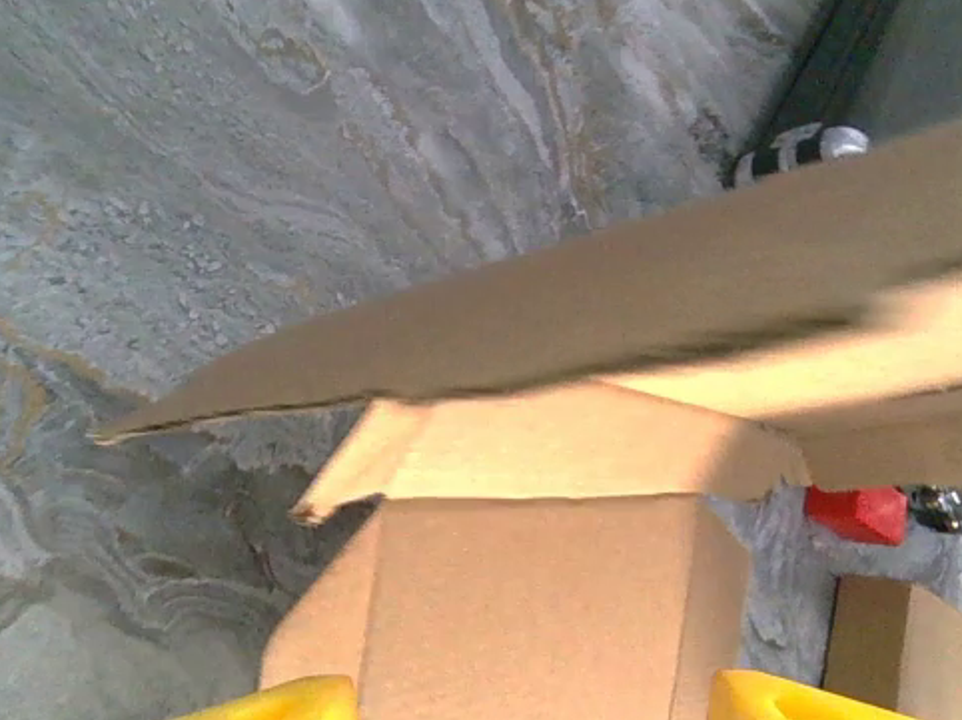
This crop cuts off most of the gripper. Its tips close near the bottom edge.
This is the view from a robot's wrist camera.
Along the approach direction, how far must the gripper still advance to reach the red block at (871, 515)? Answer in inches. The red block at (871, 515): 11.2 inches.
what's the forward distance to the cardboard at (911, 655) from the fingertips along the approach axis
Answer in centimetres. Around 25.3 centimetres forward.
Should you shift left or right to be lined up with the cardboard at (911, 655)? Right, as far as I can tell.
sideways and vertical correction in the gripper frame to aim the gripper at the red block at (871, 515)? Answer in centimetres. Aligning the claw with the red block at (871, 515) in the tool frame takes 18.2 centimetres right and 15.2 centimetres down.
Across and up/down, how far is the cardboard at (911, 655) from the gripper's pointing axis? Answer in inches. The sideways and vertical offset from the gripper's axis to the cardboard at (911, 655) is 8.0 inches right and 8.6 inches down.
